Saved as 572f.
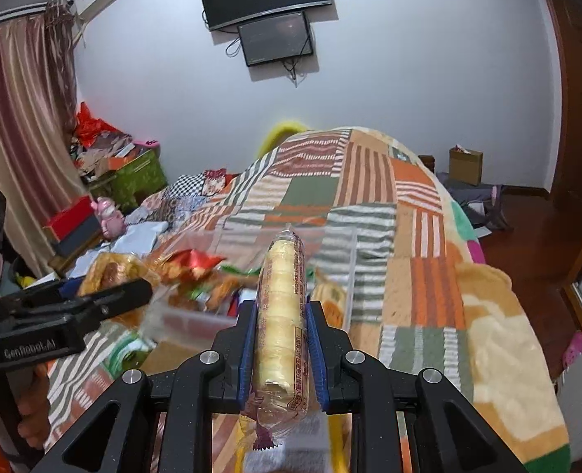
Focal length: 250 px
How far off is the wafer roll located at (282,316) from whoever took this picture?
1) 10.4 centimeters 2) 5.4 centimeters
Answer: 1
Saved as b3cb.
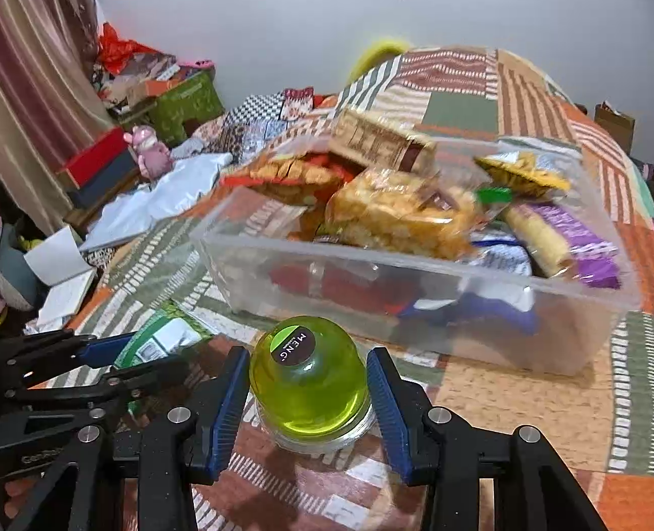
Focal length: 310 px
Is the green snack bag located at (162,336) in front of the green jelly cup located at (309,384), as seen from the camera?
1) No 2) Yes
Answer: 1
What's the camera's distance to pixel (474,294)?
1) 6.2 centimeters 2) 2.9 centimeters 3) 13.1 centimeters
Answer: 3
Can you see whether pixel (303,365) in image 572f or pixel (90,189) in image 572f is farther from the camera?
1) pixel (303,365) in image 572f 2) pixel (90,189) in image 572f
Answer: 2
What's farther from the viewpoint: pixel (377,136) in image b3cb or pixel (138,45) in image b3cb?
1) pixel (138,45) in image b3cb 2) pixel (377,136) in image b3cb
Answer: 1
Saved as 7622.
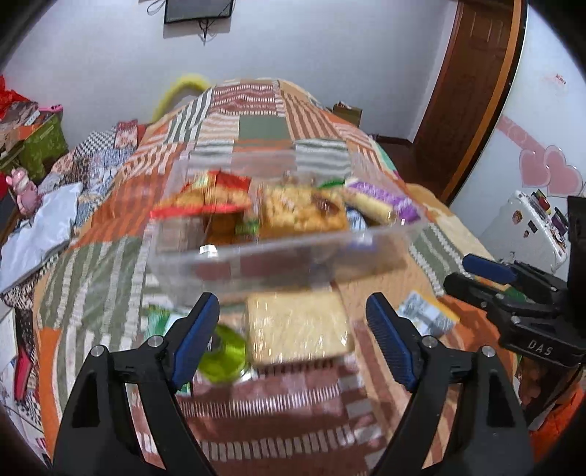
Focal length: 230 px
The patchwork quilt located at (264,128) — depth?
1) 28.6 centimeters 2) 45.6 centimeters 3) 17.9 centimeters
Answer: 2
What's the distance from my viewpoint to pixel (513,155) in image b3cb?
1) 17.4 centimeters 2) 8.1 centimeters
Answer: 1
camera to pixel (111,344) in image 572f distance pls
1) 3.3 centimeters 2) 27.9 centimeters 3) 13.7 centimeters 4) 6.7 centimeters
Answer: 2
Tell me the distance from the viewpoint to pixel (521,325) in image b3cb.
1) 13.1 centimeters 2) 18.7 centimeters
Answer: 1
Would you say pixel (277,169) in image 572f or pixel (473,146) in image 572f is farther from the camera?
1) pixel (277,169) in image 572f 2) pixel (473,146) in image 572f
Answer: 2
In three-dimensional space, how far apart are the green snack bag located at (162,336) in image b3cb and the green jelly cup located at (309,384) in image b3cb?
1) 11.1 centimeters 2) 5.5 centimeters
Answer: 1
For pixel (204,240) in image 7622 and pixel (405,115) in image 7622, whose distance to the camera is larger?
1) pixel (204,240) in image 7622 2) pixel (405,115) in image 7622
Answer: 2
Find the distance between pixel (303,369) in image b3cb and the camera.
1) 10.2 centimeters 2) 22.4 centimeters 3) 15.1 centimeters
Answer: 1
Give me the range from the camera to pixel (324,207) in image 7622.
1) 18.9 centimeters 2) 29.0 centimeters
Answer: 1
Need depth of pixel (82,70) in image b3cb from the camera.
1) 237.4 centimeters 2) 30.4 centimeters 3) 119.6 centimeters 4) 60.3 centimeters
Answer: 3
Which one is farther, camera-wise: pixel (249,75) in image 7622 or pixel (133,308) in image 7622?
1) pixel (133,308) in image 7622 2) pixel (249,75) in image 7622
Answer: 2
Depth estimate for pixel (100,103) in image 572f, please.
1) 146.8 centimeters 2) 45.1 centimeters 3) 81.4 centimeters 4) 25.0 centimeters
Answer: 1
